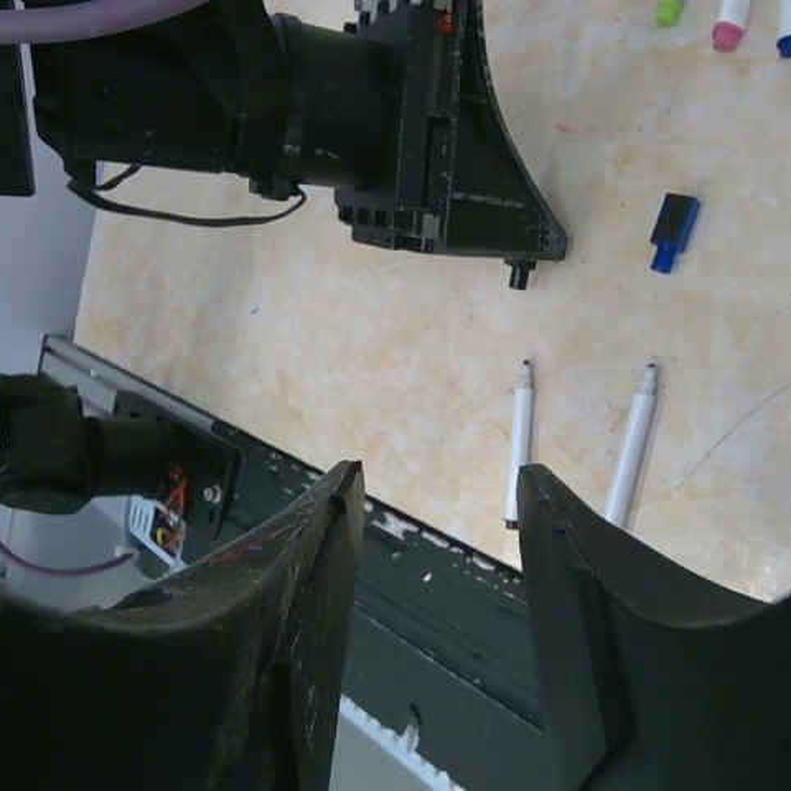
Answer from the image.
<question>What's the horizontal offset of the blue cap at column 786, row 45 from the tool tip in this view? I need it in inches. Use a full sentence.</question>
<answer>The lateral move that lines the hand up with the blue cap at column 786, row 45 is 5.4 in to the right.</answer>
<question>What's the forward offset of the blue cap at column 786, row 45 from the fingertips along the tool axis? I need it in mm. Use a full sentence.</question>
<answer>Looking down the gripper's axis, the fingertips are behind the blue cap at column 786, row 45 by 196 mm.</answer>
